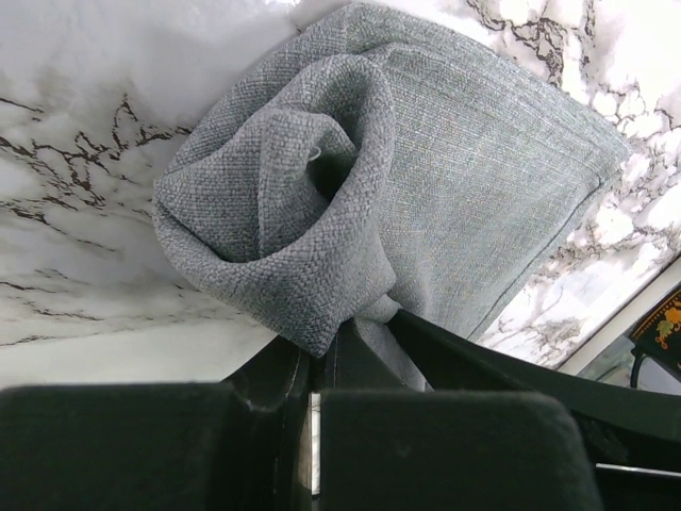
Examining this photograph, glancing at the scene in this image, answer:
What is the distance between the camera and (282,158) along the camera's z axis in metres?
0.10

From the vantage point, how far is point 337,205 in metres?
0.10

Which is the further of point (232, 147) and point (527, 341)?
point (527, 341)

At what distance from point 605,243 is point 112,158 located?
30.9cm

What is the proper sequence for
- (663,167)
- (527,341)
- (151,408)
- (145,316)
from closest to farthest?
(151,408)
(145,316)
(663,167)
(527,341)

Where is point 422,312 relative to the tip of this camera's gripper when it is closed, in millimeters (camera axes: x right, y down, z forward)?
(45, 6, 53)

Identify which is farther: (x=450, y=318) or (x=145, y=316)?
(x=450, y=318)

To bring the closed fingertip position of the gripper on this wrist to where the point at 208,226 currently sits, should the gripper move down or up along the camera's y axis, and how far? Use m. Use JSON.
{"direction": "up", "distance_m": 0.027}

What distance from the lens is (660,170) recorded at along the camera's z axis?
0.853 ft

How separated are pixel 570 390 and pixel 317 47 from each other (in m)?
0.13

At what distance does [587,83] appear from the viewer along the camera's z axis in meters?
0.17

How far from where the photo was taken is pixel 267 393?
0.07 metres

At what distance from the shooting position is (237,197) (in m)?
0.10

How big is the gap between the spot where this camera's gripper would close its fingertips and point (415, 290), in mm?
56

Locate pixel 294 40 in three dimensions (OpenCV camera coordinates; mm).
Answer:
(-12, -54, 102)

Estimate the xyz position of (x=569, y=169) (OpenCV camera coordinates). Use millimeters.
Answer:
(109, -44, 199)

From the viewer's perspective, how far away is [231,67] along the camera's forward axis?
0.10 metres

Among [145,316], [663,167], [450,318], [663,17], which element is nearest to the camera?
[145,316]

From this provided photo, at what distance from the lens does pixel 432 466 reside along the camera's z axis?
30 mm

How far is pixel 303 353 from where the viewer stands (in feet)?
0.32

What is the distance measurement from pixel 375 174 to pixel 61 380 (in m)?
0.12

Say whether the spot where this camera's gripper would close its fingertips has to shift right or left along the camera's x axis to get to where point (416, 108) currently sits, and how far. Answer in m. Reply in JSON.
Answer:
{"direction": "right", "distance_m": 0.030}

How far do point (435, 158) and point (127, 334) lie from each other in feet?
0.40

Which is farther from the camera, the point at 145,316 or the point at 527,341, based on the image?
the point at 527,341

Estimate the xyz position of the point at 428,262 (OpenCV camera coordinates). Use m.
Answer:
(0.038, 0.001, 0.188)

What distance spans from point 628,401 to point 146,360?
0.16m
